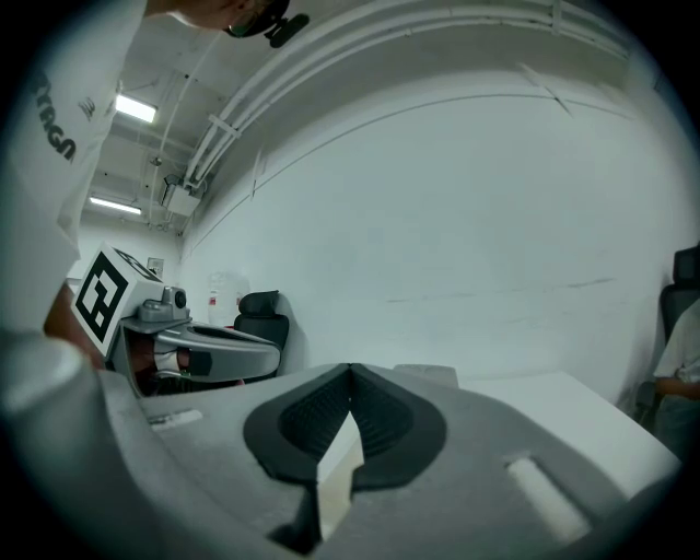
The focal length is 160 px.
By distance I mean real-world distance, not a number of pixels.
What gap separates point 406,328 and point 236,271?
1446mm

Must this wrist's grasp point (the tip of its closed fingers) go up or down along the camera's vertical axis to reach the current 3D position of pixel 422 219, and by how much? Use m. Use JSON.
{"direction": "up", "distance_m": 0.300}

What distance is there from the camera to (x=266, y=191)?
4.016 ft

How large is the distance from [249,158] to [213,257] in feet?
4.384

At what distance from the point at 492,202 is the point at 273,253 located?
48.05 inches

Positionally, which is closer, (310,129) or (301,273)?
(301,273)

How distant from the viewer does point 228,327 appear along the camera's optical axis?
1033 millimetres

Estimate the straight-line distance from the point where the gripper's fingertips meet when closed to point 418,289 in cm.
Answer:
57.4

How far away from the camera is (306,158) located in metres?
1.028

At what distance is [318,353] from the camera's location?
804 mm

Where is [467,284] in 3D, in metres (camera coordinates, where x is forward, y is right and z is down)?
(0.531, 0.419, 0.021)

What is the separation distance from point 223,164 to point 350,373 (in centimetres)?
361.8

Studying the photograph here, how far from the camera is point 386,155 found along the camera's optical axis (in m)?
0.733

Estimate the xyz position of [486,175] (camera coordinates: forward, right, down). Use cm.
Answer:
(50.9, 55.7, -43.2)

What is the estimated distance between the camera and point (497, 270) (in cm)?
48.3

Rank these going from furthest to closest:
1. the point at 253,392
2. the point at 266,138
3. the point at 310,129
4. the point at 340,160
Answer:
the point at 266,138 > the point at 310,129 > the point at 340,160 > the point at 253,392

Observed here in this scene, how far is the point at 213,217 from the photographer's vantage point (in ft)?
6.318

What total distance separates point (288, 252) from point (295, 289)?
0.247 meters

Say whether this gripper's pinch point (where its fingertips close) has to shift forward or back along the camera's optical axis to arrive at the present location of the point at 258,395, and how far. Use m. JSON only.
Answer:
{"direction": "back", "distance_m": 0.047}

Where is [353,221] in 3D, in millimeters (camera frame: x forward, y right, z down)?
(780, 7, -281)

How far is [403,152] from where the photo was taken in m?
0.691

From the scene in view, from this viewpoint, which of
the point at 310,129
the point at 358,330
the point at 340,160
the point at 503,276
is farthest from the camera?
the point at 310,129

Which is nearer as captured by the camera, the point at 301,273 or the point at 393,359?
the point at 393,359

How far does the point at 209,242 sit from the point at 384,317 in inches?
99.18

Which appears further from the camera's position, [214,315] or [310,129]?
[310,129]

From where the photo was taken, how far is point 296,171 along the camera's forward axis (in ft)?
3.463

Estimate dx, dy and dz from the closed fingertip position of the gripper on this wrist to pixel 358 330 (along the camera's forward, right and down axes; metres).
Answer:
(0.610, 0.033, 0.178)
